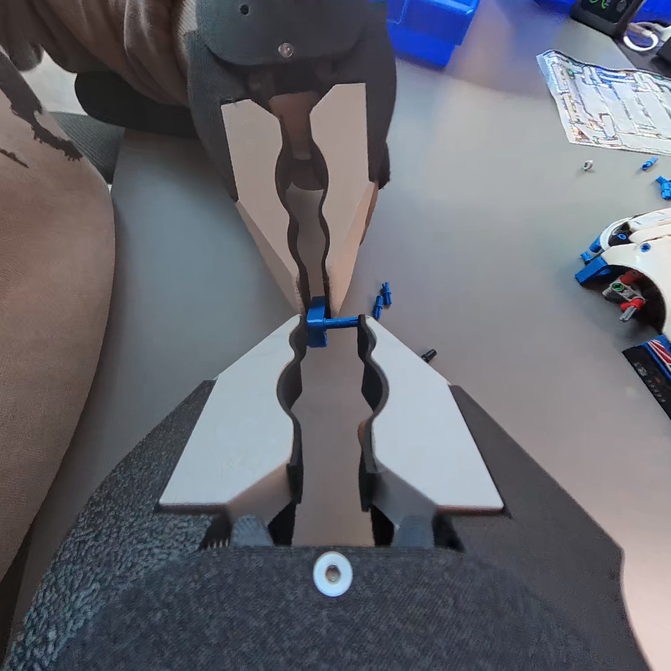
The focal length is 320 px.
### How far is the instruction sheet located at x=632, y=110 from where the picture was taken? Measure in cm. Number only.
37.4

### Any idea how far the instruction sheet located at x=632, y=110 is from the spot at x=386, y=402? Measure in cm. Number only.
51.0

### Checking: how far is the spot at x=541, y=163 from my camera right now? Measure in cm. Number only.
31.1

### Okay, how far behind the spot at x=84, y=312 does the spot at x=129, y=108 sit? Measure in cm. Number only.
9.6

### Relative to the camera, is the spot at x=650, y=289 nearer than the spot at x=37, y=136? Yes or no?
No

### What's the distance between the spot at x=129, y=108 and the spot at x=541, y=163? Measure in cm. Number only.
36.1

